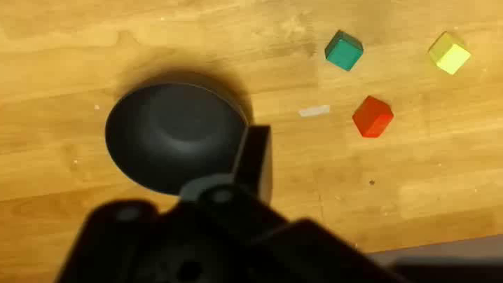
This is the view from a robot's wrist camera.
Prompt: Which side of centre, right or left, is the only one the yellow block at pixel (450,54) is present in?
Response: Right

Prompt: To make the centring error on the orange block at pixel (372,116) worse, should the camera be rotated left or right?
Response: Left

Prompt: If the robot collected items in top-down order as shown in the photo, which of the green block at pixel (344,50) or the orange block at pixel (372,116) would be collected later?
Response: The orange block

